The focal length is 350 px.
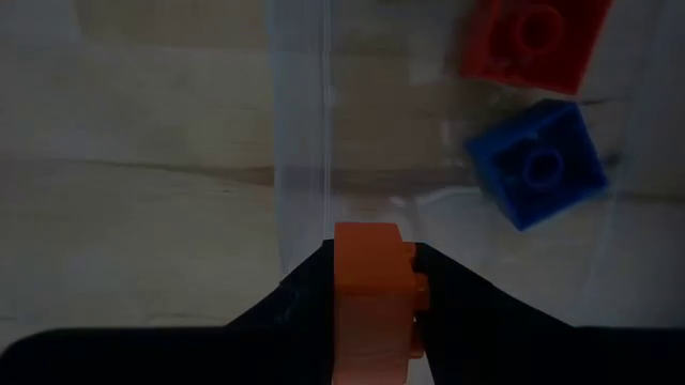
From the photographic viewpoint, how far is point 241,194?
0.149 metres

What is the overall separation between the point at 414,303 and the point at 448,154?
78 millimetres

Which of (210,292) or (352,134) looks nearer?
(352,134)

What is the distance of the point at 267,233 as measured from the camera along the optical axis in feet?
0.509

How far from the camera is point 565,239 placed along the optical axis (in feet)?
0.492

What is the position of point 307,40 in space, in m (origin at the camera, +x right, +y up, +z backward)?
(-0.014, 0.057, -0.128)

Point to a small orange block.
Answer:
[374, 299]

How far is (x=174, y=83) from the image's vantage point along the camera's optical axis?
0.135 meters

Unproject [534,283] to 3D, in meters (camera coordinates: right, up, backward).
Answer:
(0.087, -0.041, -0.158)

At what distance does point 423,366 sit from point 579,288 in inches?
3.29

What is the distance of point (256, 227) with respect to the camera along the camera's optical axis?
6.07 inches

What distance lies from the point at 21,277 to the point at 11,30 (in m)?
0.115

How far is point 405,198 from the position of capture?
147 mm

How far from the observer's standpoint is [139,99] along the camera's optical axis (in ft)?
0.452

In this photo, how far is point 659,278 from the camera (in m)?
0.154

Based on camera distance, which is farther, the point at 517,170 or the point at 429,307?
the point at 517,170

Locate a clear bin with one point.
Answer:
(450,160)

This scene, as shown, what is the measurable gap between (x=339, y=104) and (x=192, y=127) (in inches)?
2.40

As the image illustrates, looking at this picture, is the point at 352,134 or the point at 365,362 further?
the point at 352,134
